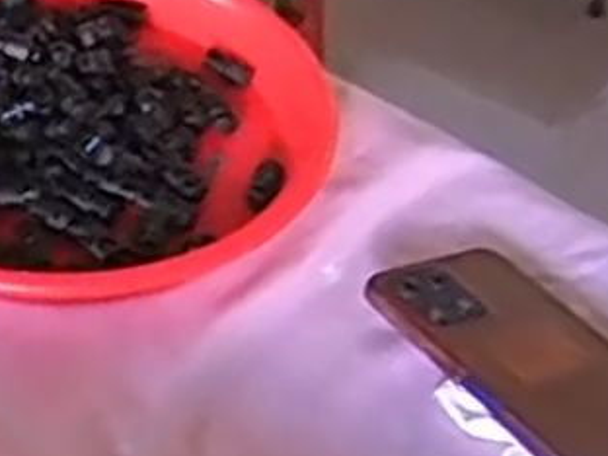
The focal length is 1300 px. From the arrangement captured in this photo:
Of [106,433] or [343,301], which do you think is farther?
[343,301]

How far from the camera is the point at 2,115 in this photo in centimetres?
58.1

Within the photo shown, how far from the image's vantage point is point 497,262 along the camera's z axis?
0.585 m

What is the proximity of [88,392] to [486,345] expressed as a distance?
0.521ft

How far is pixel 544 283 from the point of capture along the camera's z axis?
593mm

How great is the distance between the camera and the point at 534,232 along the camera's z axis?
0.618 metres

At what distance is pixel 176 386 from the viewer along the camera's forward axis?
502mm

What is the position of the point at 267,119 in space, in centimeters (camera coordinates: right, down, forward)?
(-1.8, -5.3, 64.6)

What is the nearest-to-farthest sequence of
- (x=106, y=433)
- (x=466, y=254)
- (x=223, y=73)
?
1. (x=106, y=433)
2. (x=466, y=254)
3. (x=223, y=73)

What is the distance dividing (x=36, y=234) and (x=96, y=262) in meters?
0.030

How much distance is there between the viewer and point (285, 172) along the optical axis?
61.5 centimetres

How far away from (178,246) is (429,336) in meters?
0.114

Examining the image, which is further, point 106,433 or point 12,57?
point 12,57

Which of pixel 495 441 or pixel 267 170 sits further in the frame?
pixel 267 170

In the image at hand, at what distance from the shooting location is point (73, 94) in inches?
23.40

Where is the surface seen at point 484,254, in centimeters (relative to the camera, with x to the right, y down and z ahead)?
(7.8, 1.2, 58.7)

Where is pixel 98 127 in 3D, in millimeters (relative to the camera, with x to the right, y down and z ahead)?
(-93, -46, 589)

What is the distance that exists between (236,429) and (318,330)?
68 millimetres

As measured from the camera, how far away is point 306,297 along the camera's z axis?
56.1 cm

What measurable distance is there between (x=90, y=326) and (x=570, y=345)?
0.626ft

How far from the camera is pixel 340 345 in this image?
1.792 ft

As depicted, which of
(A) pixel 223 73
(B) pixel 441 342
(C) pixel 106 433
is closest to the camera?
(C) pixel 106 433

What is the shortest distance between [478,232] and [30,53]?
0.222 m
